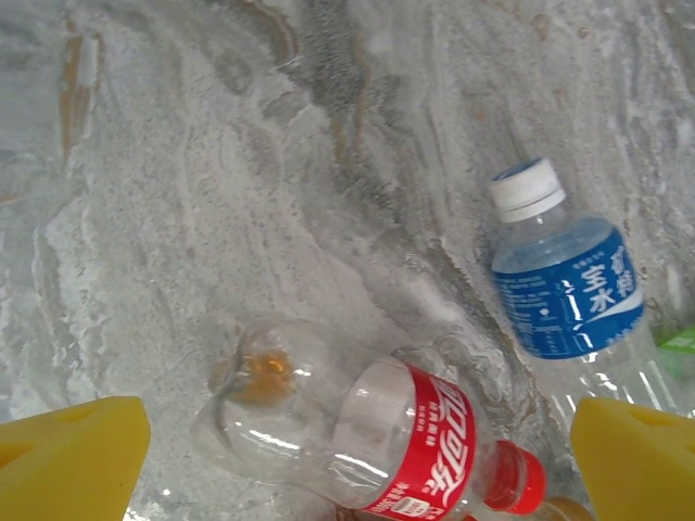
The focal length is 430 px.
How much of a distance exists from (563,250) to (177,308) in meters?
0.171

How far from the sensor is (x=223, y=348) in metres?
0.188

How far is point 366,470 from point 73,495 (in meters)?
0.102

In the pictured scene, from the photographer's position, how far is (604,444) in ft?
0.268

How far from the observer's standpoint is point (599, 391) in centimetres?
26.9

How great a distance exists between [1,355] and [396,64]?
21.5 centimetres

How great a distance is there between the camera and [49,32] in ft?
0.539

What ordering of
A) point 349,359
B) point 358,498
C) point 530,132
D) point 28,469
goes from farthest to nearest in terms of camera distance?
point 530,132 > point 349,359 > point 358,498 > point 28,469

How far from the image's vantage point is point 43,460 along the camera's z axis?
2.55 inches

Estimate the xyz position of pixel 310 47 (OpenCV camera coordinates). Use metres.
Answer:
(-0.020, -0.102, 0.202)

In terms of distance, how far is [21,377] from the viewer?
162 mm

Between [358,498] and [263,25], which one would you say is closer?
[358,498]

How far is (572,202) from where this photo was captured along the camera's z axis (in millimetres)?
261

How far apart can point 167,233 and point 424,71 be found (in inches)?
6.00

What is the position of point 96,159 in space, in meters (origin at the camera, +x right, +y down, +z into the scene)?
(-0.103, -0.041, 0.170)

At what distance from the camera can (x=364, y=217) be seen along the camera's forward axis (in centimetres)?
21.2

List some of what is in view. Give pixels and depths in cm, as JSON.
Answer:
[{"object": "blue-label bottle", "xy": [570, 293], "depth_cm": 18.7}, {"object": "red-label bottle", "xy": [402, 445], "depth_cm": 15.3}]

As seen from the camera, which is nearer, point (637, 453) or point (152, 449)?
point (637, 453)
